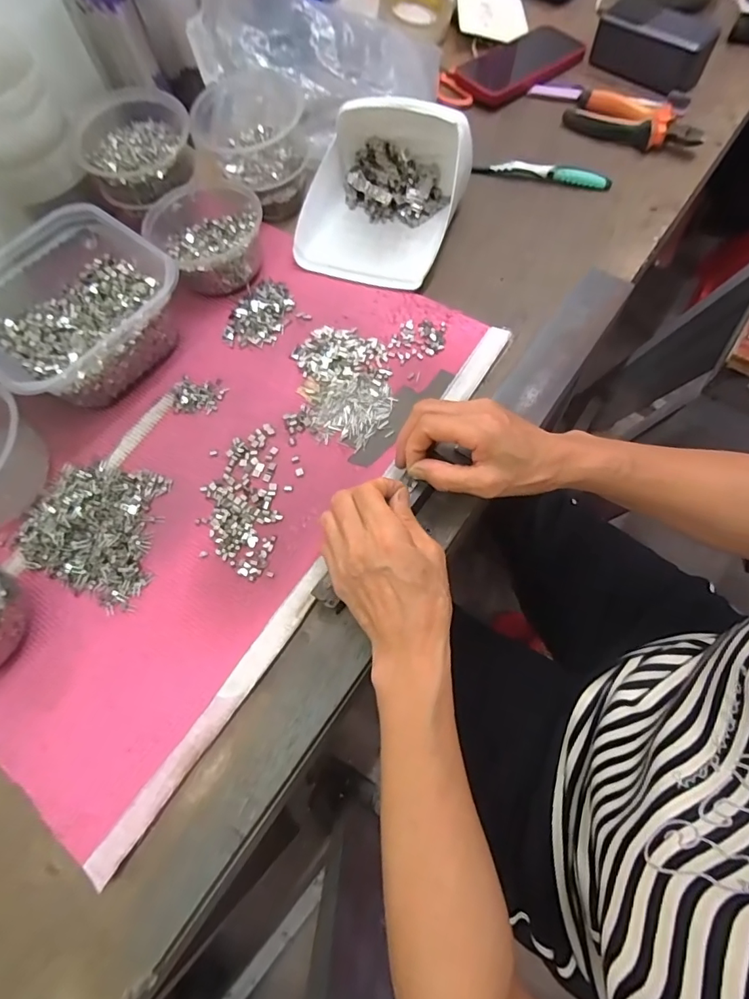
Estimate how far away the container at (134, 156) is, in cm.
49.5
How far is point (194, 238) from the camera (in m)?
0.467
